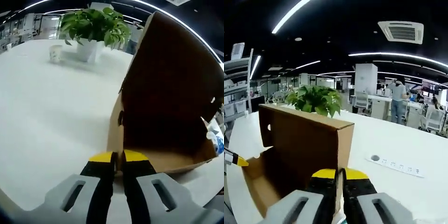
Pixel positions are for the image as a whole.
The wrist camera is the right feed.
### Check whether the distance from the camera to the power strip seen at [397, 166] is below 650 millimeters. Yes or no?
yes

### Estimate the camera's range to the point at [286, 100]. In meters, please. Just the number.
0.606

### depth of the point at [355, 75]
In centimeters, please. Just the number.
536.5

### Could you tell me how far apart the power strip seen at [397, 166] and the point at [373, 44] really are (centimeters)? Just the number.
378.2

